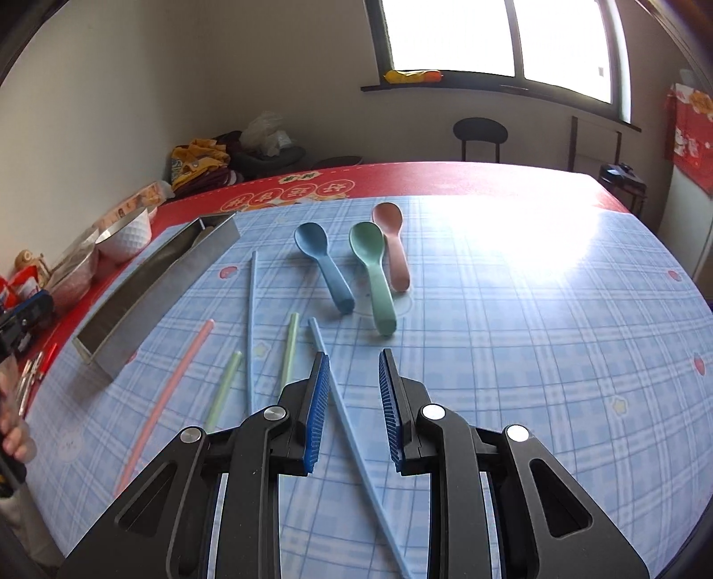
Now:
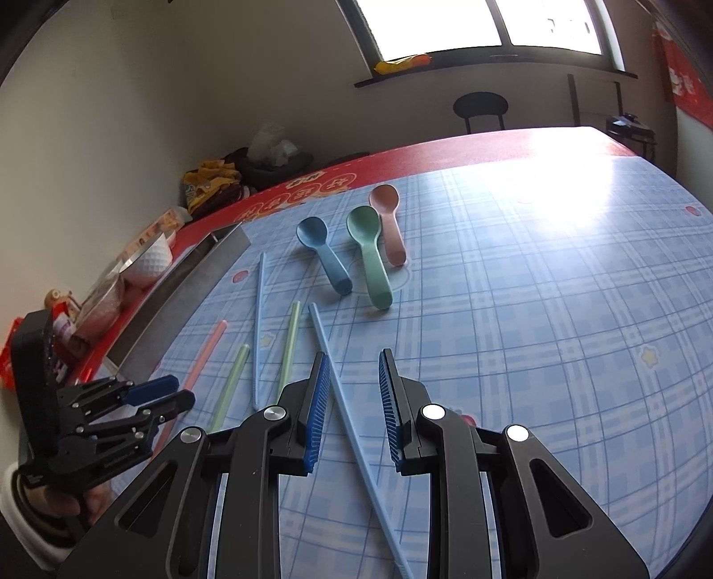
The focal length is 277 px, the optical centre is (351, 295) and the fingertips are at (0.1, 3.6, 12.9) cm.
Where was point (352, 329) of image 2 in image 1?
[354, 351]
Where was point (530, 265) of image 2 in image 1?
[525, 310]
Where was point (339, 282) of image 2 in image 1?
[343, 300]
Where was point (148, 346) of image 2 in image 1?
[126, 334]
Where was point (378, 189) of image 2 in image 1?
[382, 207]
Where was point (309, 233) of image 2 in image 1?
[307, 240]
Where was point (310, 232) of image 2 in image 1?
[309, 239]
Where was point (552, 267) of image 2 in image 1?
[544, 315]
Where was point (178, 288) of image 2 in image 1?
[163, 275]
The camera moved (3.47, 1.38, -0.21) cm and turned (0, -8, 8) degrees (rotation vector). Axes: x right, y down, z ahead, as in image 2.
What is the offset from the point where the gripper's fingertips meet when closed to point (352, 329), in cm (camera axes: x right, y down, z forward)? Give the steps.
Same point in image 1: (354, 351)
Lens distortion: small
Without the rotation = (354, 351) rotated by (0, 8, -8) degrees = (401, 348)
Shift in x = 401 − 352 = 49 px
Pixels from centre = 401 − 351 = 50 px
Depth = (focal length × move right − pixels from centre × move ahead) ÷ shift = (277 × 3.47 − 50 × (-0.21)) ÷ 49 = (961.19 − (-10.5)) ÷ 49 = 971.69 ÷ 49 = 19.8 cm
Right of the camera = (x − centre x) × depth ÷ focal length = (352 − 351) × 19.8 ÷ 277 = 0.1 cm
Down from the camera = (y − centre y) × depth ÷ focal length = (329 − 295) × 19.8 ÷ 277 = 2.4 cm
Offset = (right, down, depth) − fingertips = (0.1, 2.4, 19.8) − (0.1, 3.6, 12.9) = (0.0, -1.2, 6.9) cm
Between the fingers? no
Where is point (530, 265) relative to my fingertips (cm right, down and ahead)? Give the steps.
Same point in image 1: (525, 310)
Lens distortion: large, but it mostly cancels out here
Without the rotation = (525, 310) rotated by (0, 8, -8) degrees = (585, 282)
Shift in x = 585 − 530 = 55 px
Pixels from centre = 585 − 351 = 234 px
Depth = (focal length × move right − pixels from centre × move ahead) ÷ shift = (277 × 3.47 − 234 × (-0.21)) ÷ 55 = (961.19 − (-49.14)) ÷ 55 = 1010.33 ÷ 55 = 18.4 cm
Right of the camera ≈ 14.1 cm
Down from the camera ≈ -2.4 cm
Offset = (right, down, depth) − fingertips = (14.1, -2.4, 18.4) − (0.1, 3.6, 12.9) = (14.0, -6.0, 5.5) cm
Between the fingers? no
